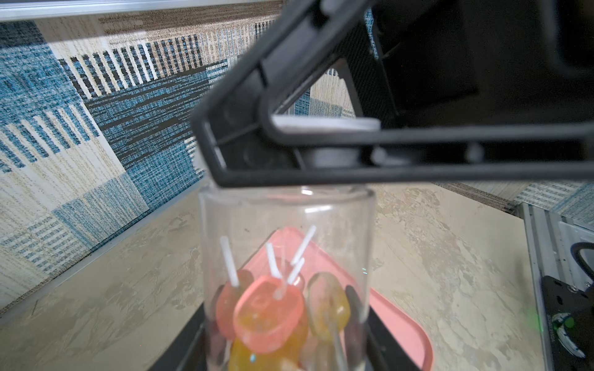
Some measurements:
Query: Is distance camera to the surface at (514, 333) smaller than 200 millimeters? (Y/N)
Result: N
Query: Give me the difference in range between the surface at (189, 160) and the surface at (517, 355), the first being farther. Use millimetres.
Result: 254 millimeters
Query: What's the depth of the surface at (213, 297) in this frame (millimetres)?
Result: 67 millimeters
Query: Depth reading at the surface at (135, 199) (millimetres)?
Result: 482 millimeters
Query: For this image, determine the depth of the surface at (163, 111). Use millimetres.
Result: 458 millimeters
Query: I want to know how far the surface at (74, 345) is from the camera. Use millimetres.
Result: 313 millimeters
